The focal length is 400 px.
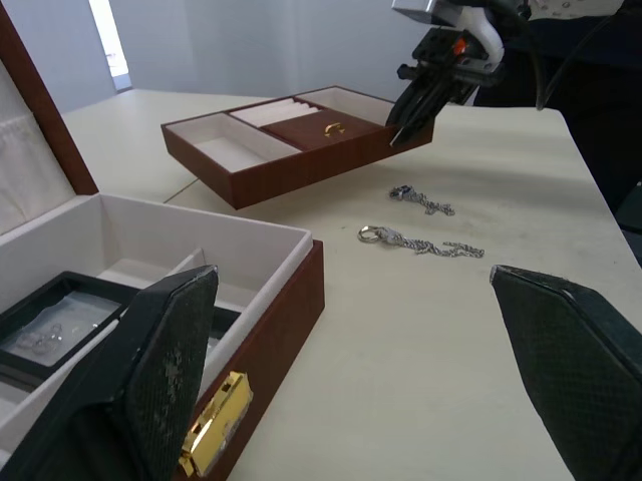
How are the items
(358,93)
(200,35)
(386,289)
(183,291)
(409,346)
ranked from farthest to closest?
1. (200,35)
2. (358,93)
3. (386,289)
4. (409,346)
5. (183,291)

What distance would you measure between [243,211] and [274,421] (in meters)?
0.21

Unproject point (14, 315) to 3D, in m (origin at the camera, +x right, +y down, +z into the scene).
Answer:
(-0.172, 0.042, 0.219)

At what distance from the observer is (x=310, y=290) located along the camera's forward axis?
219 mm

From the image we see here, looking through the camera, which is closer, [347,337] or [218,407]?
[218,407]

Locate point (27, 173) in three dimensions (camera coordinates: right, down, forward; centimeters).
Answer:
(-18.9, -4.3, 25.1)

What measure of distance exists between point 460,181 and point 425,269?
153 millimetres

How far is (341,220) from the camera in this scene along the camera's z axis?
0.34m

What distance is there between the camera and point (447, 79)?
1.072 ft

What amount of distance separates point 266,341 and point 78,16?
42.17 inches

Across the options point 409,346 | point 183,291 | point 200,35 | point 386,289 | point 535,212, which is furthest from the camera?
point 200,35

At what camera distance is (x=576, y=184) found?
0.38 metres

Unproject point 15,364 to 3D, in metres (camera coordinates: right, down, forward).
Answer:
(-0.152, 0.062, 0.195)

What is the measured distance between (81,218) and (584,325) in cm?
28.0

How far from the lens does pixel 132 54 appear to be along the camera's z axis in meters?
0.97

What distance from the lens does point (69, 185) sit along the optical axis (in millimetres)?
275

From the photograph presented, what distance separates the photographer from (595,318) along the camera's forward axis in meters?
0.07

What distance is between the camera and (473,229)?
0.32 m

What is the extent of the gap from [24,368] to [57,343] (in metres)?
0.02

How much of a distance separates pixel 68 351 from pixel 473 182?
35.5cm

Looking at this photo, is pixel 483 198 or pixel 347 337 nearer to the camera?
pixel 347 337

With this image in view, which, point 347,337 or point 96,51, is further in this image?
point 96,51

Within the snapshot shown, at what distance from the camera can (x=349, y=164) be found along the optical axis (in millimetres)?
344
